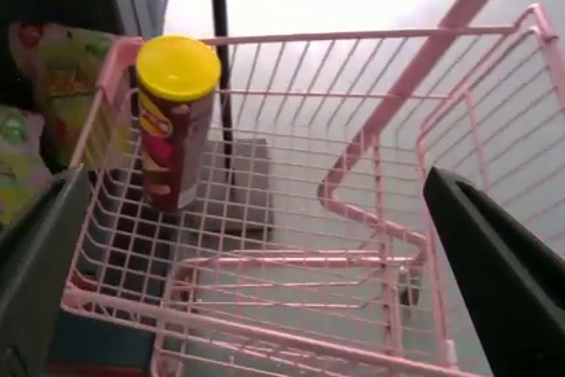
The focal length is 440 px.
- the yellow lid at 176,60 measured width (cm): 6.8
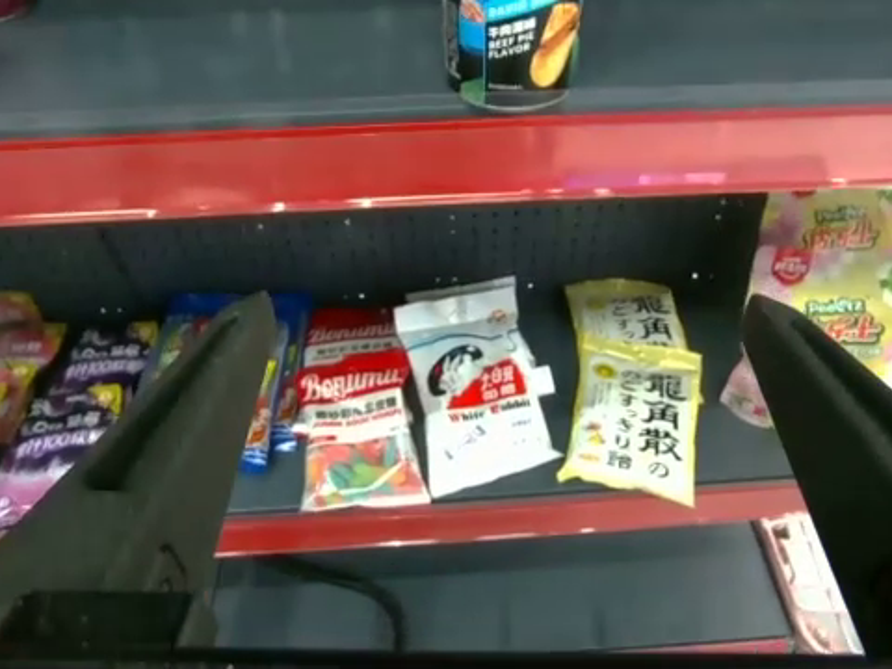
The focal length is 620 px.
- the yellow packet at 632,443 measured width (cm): 12.5
